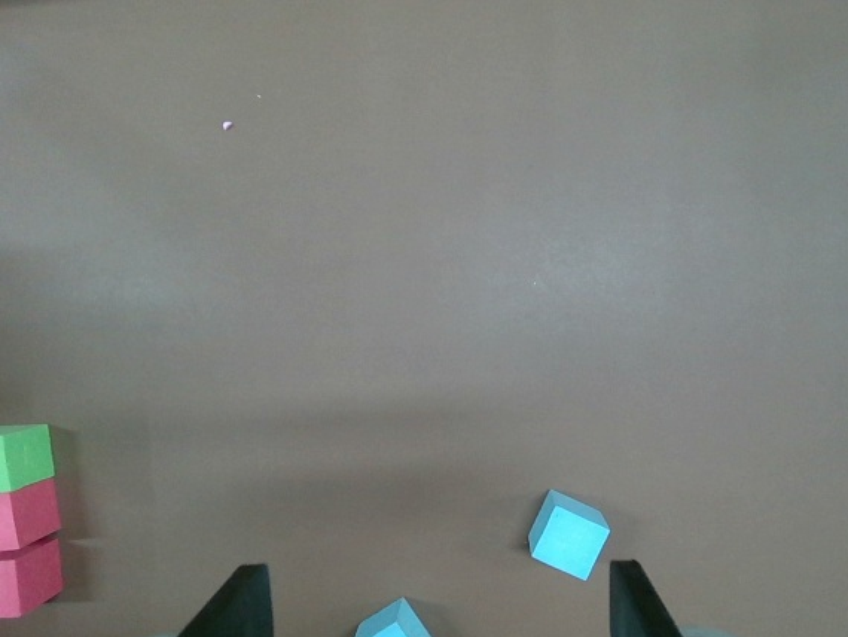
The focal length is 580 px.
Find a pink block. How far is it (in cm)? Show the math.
Location: (27, 509)
Edge pixels: (19, 490), (34, 540)
Apparent size = sqrt((34 - 19)^2 + (540 - 490)^2) = 52 px
Real size: about 5.6 cm
Depth = focal length * real size / apparent size = 580 * 5.6 / 52 = 62.5 cm
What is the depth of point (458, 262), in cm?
61.9
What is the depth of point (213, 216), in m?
0.62
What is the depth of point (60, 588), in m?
0.64
